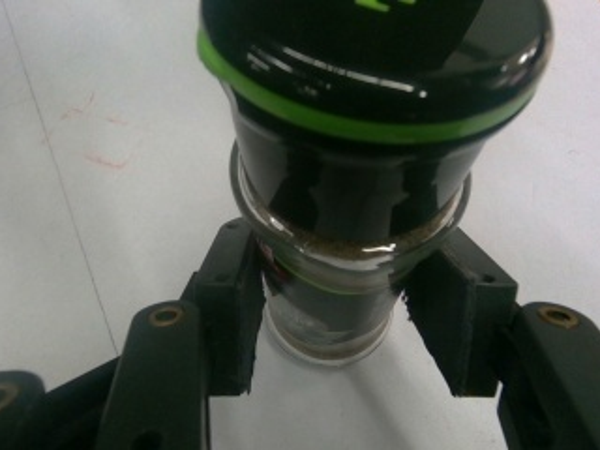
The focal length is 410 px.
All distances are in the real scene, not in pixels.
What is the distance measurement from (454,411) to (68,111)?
7.82 inches

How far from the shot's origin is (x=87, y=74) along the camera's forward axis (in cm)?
20.1

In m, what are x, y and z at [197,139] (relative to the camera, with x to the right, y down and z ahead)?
(-0.045, -0.037, 0.178)

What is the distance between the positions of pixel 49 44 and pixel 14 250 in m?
0.12

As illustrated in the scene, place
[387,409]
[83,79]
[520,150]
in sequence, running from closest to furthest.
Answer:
[387,409] < [520,150] < [83,79]

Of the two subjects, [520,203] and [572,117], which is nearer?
[520,203]

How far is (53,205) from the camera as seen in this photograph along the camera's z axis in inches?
6.31

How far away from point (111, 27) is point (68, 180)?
105 millimetres

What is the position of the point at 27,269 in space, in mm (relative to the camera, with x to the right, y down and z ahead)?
(-98, 16, 146)

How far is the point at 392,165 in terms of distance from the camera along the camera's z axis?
45mm

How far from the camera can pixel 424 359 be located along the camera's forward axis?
0.421 feet

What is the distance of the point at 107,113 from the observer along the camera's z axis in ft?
0.61

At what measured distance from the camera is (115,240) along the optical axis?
152 mm

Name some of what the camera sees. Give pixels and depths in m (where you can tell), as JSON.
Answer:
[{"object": "glossy black plastic cap", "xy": [372, 57], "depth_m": 0.040}, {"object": "clear glass jar", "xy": [329, 282]}]

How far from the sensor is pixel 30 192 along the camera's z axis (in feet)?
0.54

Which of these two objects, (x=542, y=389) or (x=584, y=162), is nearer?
(x=542, y=389)

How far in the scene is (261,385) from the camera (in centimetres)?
12.5

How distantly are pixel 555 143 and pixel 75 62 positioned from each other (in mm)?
231
